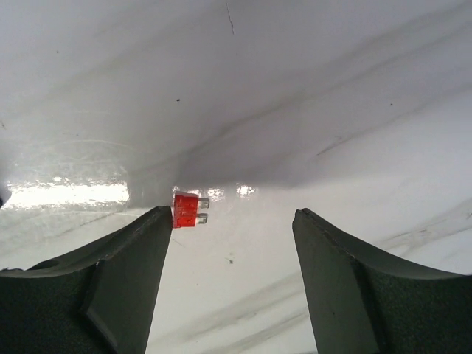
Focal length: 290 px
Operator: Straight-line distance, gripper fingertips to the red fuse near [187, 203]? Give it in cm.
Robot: 2.4 centimetres
